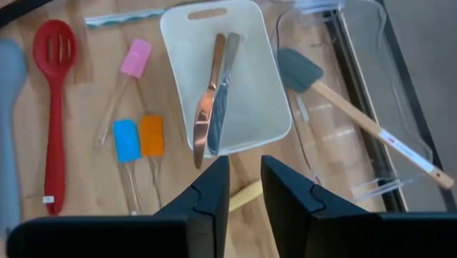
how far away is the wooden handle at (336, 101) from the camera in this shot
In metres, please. about 0.350 metres
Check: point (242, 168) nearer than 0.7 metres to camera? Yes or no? yes
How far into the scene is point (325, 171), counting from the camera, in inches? about 15.4 inches
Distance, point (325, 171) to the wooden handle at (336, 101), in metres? about 0.120 metres
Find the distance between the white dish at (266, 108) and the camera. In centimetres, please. about 36.4 centimetres
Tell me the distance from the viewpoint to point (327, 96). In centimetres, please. about 35.6 centimetres
